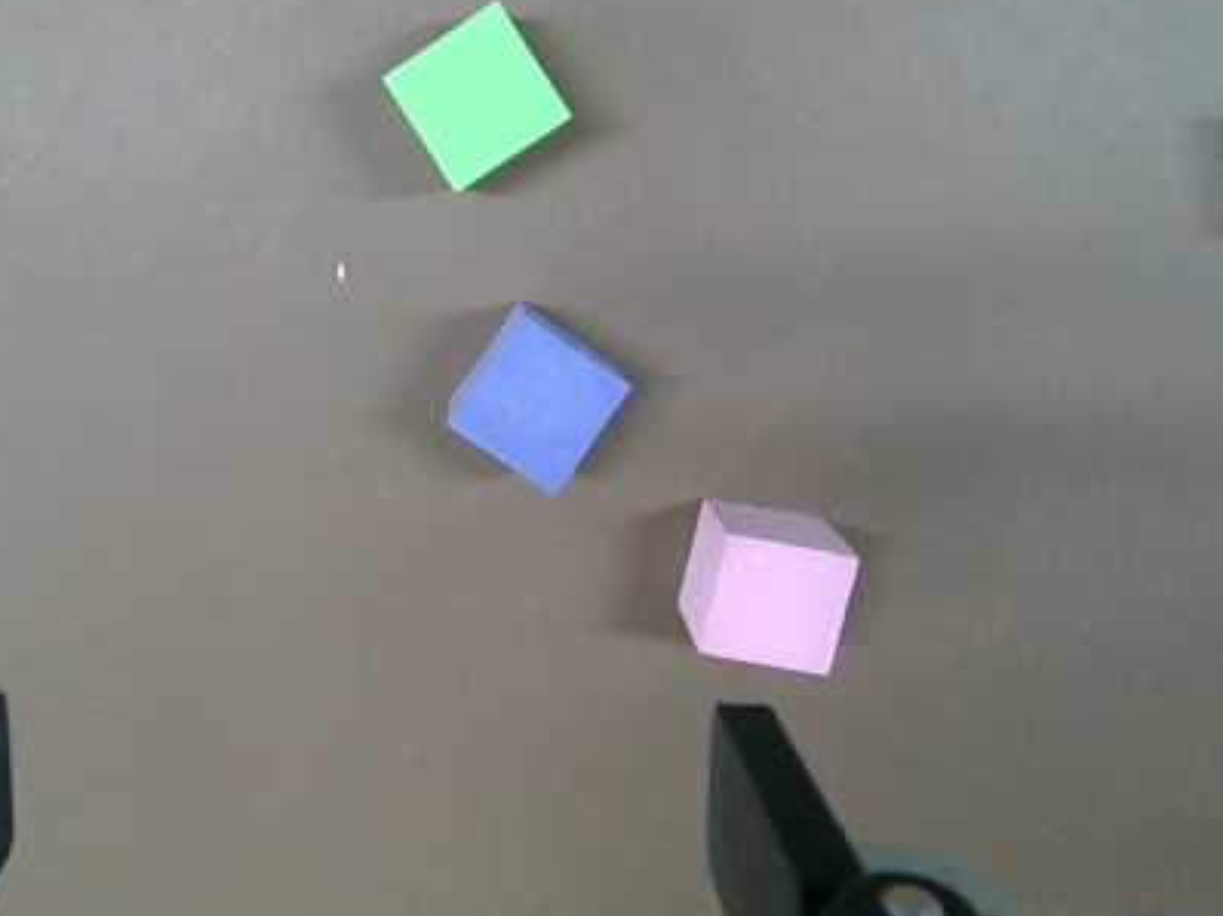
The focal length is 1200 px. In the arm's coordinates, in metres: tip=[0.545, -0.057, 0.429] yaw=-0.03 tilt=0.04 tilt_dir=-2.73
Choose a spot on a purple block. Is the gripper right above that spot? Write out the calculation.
Purple block: at (539, 394)
Spot straight below the gripper: (445, 348)
Offset right in the image ≈ 0.043 m
Offset up in the image ≈ -0.014 m
Image right, in the arm's axes = (cos(yaw), sin(yaw)) = (cos(-0.03), sin(-0.03)) = (1.000, -0.030)
Image up, in the arm's axes = (-sin(yaw), cos(yaw)) = (0.030, 1.000)
Move = offset right * image right + offset up * image up = 0.043 * (1.000, -0.030) + (-0.014) * (0.030, 1.000) = (0.043, -0.015) m
Target = tip + move = (0.545, -0.057) + (0.043, -0.015) = (0.588, -0.072) m
Distance to move = sqrt(0.043^2 + (-0.015)^2) = 0.046 m
Lined up (within 0.02 m)? 0.046 >= 0.02, so no
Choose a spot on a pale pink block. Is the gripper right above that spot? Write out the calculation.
Pale pink block: at (772, 576)
Spot straight below the gripper: (445, 348)
Offset right in the image ≈ 0.149 m
Offset up in the image ≈ -0.099 m
Image right, in the arm's axes = (cos(yaw), sin(yaw)) = (cos(-0.03), sin(-0.03)) = (1.000, -0.030)
Image up, in the arm's axes = (-sin(yaw), cos(yaw)) = (0.030, 1.000)
Move = offset right * image right + offset up * image up = 0.149 * (1.000, -0.030) + (-0.099) * (0.030, 1.000) = (0.146, -0.103) m
Target = tip + move = (0.545, -0.057) + (0.146, -0.103) = (0.691, -0.160) m
Distance to move = sqrt(0.146^2 + (-0.103)^2) = 0.179 m
Lined up (within 0.02 m)? 0.179 >= 0.02, so no
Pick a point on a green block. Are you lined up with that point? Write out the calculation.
Green block: at (477, 99)
Spot straight below the gripper: (445, 348)
Offset right in the image ≈ 0.017 m
Offset up in the image ≈ 0.119 m
Image right, in the arm's axes = (cos(yaw), sin(yaw)) = (cos(-0.03), sin(-0.03)) = (1.000, -0.030)
Image up, in the arm's axes = (-sin(yaw), cos(yaw)) = (0.030, 1.000)
Move = offset right * image right + offset up * image up = 0.017 * (1.000, -0.030) + 0.119 * (0.030, 1.000) = (0.021, 0.118) m
Target = tip + move = (0.545, -0.057) + (0.021, 0.118) = (0.566, 0.061) m
Distance to move = sqrt(0.021^2 + 0.118^2) = 0.120 m
Lined up (within 0.02 m)? 0.120 >= 0.02, so no
